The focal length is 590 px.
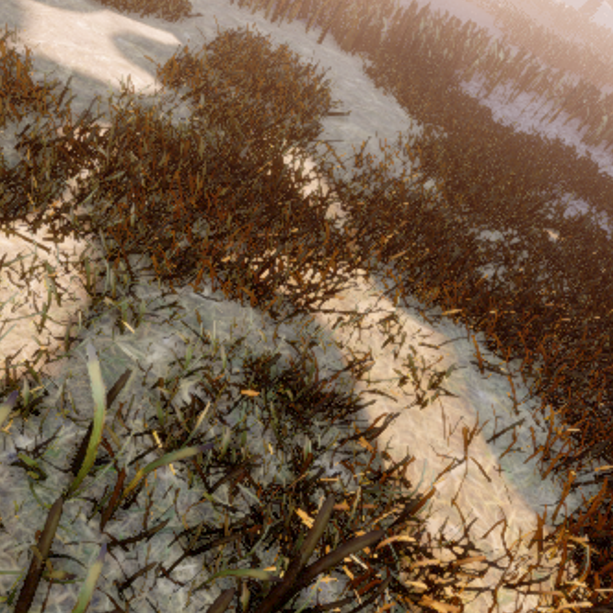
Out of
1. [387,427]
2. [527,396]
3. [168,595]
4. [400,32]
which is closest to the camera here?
[168,595]

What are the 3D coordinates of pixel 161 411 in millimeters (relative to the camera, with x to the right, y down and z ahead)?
(-955, 672, 3806)

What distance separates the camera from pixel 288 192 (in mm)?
7189

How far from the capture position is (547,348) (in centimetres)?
739

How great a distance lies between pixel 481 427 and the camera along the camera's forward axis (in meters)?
5.40

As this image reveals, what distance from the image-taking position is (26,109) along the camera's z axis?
588 cm

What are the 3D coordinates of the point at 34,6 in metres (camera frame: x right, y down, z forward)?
(-3.91, -4.31, 7.95)

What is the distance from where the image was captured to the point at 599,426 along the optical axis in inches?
249

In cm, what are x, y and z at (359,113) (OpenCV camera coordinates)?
(98, -367, 1104)

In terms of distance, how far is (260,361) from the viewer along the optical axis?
4767mm

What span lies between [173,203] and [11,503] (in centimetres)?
318

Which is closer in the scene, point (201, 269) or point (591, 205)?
point (201, 269)

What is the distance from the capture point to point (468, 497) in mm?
4930

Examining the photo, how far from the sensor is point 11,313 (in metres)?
4.08

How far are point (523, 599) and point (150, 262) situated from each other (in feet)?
12.7

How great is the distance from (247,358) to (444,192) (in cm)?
578

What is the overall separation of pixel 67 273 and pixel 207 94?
4467 millimetres

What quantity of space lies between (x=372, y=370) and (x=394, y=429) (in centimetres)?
64

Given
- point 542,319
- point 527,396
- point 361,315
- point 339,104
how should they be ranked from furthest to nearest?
point 339,104, point 542,319, point 527,396, point 361,315

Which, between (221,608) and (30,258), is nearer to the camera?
(221,608)

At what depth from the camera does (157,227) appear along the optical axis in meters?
5.07

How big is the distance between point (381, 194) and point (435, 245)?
3.33 ft
